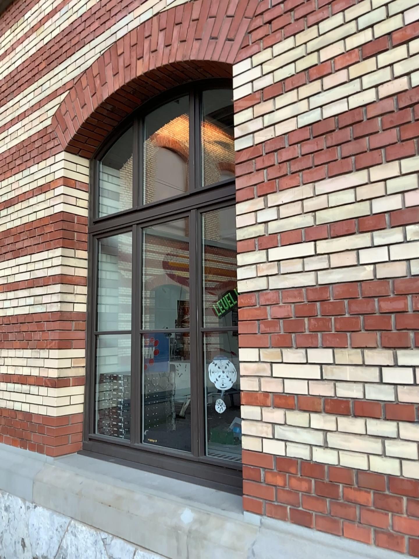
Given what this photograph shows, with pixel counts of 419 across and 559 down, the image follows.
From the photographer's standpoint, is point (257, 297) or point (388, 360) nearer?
point (388, 360)

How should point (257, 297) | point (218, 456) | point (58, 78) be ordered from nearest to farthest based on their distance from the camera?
point (257, 297)
point (218, 456)
point (58, 78)

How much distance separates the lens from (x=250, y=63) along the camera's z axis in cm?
248

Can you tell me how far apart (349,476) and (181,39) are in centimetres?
262

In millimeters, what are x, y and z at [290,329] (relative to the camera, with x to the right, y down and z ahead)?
(384, 265, 2178)

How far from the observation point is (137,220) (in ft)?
11.1

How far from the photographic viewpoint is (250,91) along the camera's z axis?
2.47 m

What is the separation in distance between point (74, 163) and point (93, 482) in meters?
2.38

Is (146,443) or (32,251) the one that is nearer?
(146,443)

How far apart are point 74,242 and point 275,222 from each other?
77.0 inches

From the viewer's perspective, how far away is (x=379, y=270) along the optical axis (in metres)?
1.91

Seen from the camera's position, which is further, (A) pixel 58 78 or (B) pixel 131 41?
(A) pixel 58 78

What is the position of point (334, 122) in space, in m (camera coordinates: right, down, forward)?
(0.58, -0.69, 2.13)

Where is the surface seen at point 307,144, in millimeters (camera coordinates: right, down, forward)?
(472, -616, 2205)

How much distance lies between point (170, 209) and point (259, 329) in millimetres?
1227

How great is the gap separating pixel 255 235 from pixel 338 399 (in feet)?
2.90

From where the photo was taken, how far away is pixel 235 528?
7.24 feet

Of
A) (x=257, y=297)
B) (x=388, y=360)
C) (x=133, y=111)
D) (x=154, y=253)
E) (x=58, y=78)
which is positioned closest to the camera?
(x=388, y=360)

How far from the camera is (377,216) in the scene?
1.94m

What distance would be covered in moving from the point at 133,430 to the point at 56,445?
2.00ft

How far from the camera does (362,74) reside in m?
2.06

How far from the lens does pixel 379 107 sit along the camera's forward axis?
6.52ft

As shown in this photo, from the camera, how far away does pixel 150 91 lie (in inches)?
126
